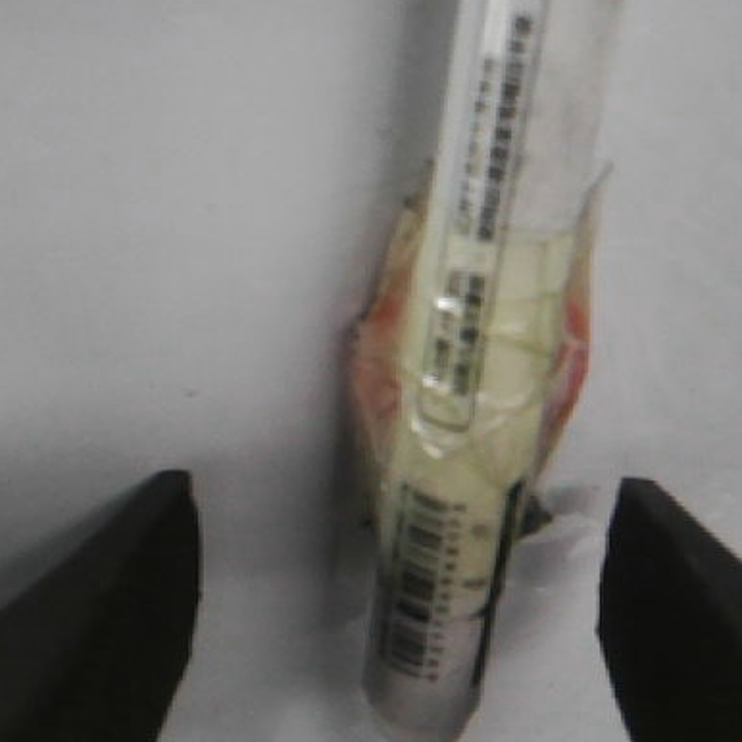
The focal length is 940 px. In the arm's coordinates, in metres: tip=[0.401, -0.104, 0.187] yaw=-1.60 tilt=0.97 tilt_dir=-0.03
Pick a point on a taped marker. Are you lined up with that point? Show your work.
Taped marker: at (475, 235)
Where the gripper would land if it went straight down: (405, 542)
Gap right in the picture ≈ 0.004 m
Gap up in the picture ≈ 0.013 m
Picture right, in the arm's axes = (cos(yaw), sin(yaw)) = (cos(-1.60), sin(-1.60)) = (-0.029, -1.000)
Picture up, in the arm's axes = (-sin(yaw), cos(yaw)) = (1.000, -0.029)
Move = gap right * picture right + gap up * picture up = 0.004 * (-0.029, -1.000) + 0.013 * (1.000, -0.029) = (0.013, -0.004) m
Goal = tip + move = (0.401, -0.104) + (0.013, -0.004) = (0.414, -0.108) m
Distance to move = sqrt(0.013^2 + (-0.004)^2) = 0.014 m
Lined up (within 0.02 m)? 0.014 < 0.02, so yes
